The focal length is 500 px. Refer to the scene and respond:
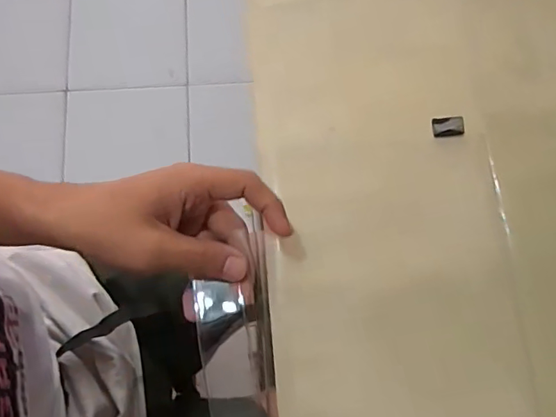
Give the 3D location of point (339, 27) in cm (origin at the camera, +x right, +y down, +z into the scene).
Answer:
(4.9, -14.2, 39.3)

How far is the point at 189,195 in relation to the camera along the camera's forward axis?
0.30m

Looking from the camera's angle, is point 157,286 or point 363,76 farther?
point 157,286

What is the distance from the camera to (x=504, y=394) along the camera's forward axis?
33.4 centimetres

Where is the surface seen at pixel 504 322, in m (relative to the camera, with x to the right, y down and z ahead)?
(0.154, 0.078, 0.341)

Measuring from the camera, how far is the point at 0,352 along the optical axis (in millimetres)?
296

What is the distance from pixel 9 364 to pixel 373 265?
24.1 centimetres

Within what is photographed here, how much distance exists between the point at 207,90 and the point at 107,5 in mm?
445

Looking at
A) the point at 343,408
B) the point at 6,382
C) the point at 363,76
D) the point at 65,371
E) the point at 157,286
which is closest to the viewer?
the point at 6,382

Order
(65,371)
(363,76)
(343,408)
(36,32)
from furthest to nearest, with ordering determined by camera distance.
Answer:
1. (36,32)
2. (65,371)
3. (363,76)
4. (343,408)

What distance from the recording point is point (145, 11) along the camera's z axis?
146.3cm

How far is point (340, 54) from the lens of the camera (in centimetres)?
38.7

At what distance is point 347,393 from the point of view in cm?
33.9

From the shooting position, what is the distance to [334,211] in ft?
1.18

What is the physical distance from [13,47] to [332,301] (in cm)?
161.4

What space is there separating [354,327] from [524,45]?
0.847 feet

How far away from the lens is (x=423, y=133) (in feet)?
1.21

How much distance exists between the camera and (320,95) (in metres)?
0.38

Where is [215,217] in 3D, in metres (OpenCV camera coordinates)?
(-0.040, 0.006, 0.323)

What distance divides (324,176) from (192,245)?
0.12 meters

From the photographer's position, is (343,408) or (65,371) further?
(65,371)

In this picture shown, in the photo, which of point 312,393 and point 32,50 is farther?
point 32,50

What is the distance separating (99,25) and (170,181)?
1.43m
